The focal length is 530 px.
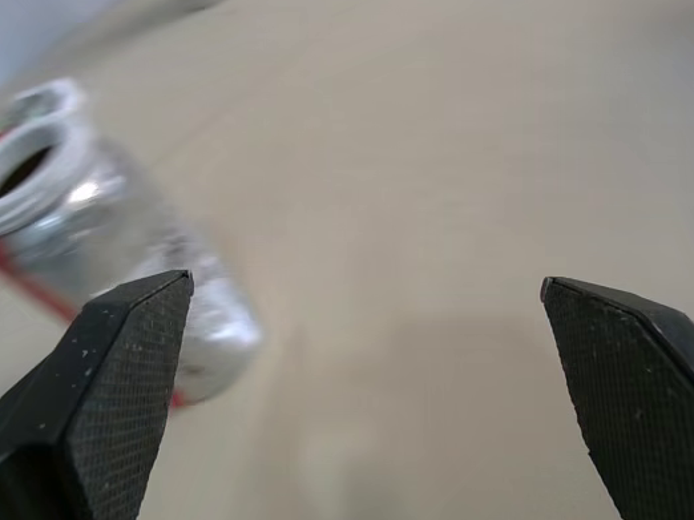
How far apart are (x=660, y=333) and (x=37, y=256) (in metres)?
0.144

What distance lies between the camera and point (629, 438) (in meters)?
0.074

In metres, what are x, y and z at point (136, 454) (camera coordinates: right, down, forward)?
(-0.029, 0.027, 0.072)

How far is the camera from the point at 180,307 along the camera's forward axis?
0.098m

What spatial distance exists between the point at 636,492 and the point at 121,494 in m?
0.070

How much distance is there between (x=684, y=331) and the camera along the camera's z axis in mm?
71

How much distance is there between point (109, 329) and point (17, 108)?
0.451ft

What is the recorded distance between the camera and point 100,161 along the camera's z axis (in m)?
0.146

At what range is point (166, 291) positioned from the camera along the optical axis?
0.090 meters

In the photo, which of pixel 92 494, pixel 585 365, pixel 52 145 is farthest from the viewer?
pixel 52 145

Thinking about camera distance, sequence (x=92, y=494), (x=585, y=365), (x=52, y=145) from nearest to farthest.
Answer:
(x=92, y=494) → (x=585, y=365) → (x=52, y=145)

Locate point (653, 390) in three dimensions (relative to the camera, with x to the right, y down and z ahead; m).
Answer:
(0.040, 0.017, 0.070)

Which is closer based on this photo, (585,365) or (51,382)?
(51,382)

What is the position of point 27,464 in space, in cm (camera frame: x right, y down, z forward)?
(-3.5, 2.2, 5.5)

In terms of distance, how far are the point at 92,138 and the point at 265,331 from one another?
0.317 ft

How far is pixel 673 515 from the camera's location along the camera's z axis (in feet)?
0.216

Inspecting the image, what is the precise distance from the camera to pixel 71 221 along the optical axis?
0.140m

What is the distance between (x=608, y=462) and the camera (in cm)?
7.9

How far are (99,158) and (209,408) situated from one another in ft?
0.318

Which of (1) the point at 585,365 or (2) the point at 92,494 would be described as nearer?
(2) the point at 92,494

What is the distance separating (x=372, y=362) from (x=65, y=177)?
11.0 centimetres

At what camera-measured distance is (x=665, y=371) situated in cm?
6.7
